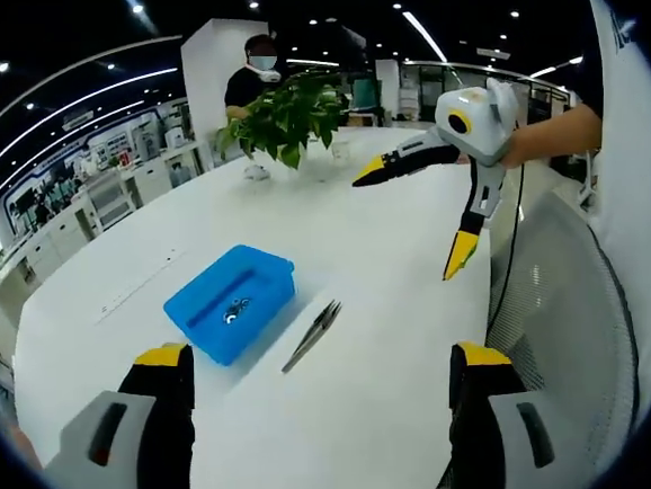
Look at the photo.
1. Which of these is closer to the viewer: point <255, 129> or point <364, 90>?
Point <255, 129>.
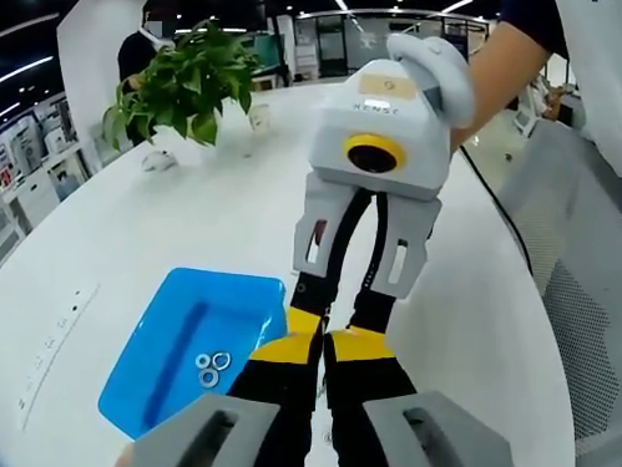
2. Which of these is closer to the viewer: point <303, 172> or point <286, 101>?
Point <303, 172>.
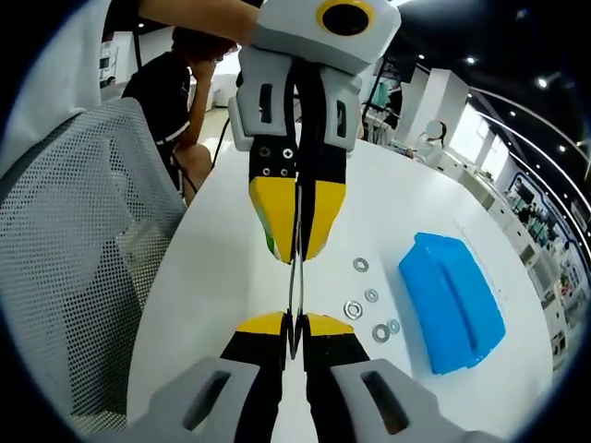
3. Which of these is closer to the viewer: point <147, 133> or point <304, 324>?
Point <304, 324>.
